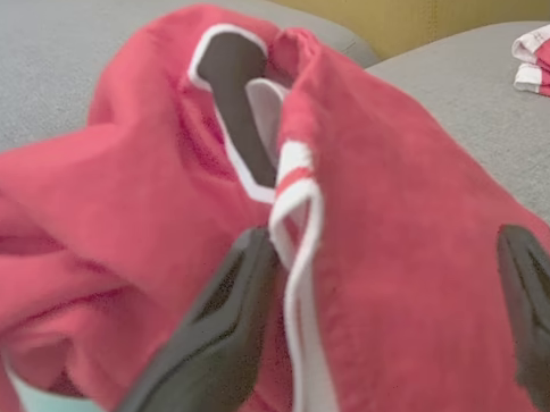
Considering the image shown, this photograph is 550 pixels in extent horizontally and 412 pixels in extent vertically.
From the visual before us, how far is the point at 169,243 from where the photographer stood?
0.097 m

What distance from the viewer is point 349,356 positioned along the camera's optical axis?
9.1cm

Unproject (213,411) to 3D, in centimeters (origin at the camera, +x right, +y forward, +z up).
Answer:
(-0.8, 7.6, -2.7)

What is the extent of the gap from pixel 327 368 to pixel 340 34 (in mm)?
602

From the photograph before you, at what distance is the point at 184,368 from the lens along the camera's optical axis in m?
0.075

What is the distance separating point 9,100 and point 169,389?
509 mm

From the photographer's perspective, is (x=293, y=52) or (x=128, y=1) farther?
(x=128, y=1)

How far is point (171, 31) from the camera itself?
12.9cm

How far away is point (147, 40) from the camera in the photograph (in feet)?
0.411

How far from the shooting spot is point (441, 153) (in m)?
0.135

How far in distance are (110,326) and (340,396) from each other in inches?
1.58

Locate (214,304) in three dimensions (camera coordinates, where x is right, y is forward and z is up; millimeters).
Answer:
(-9, 86, -15)

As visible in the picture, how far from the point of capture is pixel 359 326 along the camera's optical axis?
94 millimetres

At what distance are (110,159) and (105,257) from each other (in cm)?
1.7

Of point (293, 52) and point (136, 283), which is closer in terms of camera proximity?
point (136, 283)

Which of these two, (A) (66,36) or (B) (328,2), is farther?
(B) (328,2)

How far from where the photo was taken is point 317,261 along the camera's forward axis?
0.307 feet

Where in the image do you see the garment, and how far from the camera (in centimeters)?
(383,242), 10.4 centimeters
